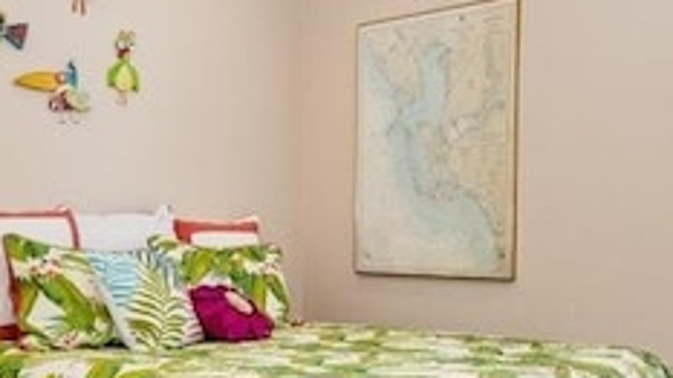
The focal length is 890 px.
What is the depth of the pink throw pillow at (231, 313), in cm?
307.4
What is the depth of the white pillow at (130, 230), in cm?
349.0
